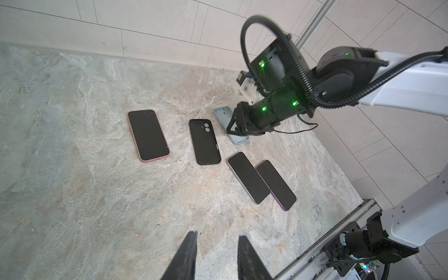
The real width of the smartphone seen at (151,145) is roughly 0.070 metres.
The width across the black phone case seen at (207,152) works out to 0.076 metres.
